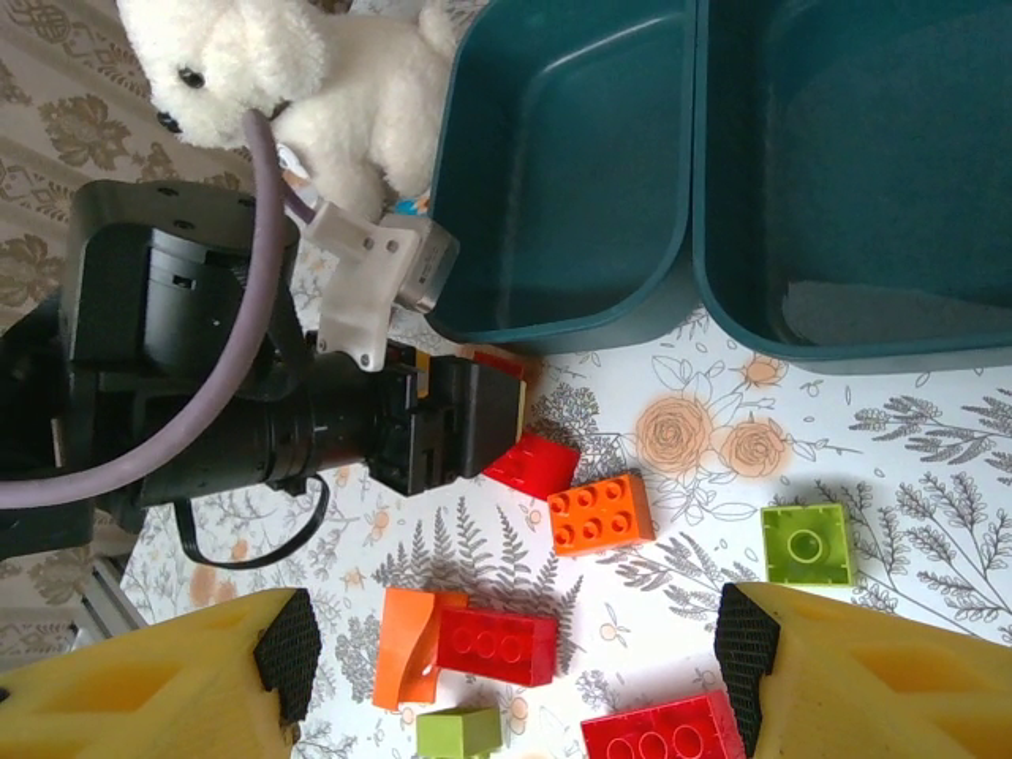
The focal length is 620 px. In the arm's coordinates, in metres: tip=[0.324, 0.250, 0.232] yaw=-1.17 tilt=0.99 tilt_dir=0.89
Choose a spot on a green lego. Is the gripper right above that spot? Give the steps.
Green lego: at (807, 541)
Spot straight below the gripper: (818, 622)
Offset right in the image ≈ 0.004 m
Offset up in the image ≈ 0.031 m
Image right, in the arm's axes = (cos(yaw), sin(yaw)) = (cos(-1.17), sin(-1.17)) = (0.390, -0.921)
Image up, in the arm's axes = (-sin(yaw), cos(yaw)) = (0.921, 0.390)
Move = offset right × image right + offset up × image up = 0.004 × (0.390, -0.921) + 0.031 × (0.921, 0.390) = (0.030, 0.008) m
Target = tip + move = (0.324, 0.250) + (0.030, 0.008) = (0.354, 0.258) m
Length of the move = √(0.030² + 0.008²) = 0.031 m
Lined up (within 0.02 m)? 0.031 ≥ 0.02, so no
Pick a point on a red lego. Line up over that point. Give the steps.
Red lego: at (503, 647)
Spot straight below the gripper: (818, 622)
Offset right in the image ≈ -0.147 m
Offset up in the image ≈ -0.008 m
Image right, in the arm's axes = (cos(yaw), sin(yaw)) = (cos(-1.17), sin(-1.17)) = (0.390, -0.921)
Image up, in the arm's axes = (-sin(yaw), cos(yaw)) = (0.921, 0.390)
Move = offset right × image right + offset up × image up = -0.147 × (0.390, -0.921) + (-0.008) × (0.921, 0.390) = (-0.065, 0.132) m
Target = tip + move = (0.324, 0.250) + (-0.065, 0.132) = (0.259, 0.382) m
Length of the move = √((-0.065)² + 0.132²) = 0.147 m
Lined up already (within 0.02 m)? 0.147 ≥ 0.02, so no
